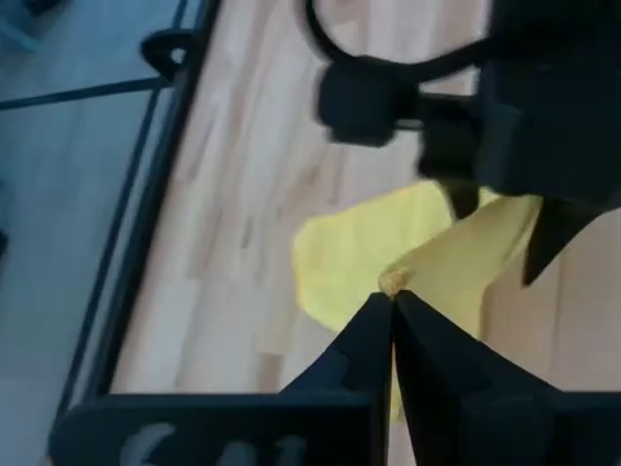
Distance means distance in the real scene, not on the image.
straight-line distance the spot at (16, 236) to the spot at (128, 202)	0.899 m.
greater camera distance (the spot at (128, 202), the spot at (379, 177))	The spot at (128, 202).
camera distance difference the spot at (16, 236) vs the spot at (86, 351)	0.561 m.
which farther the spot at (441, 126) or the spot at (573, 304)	The spot at (573, 304).
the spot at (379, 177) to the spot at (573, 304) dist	0.193 m.
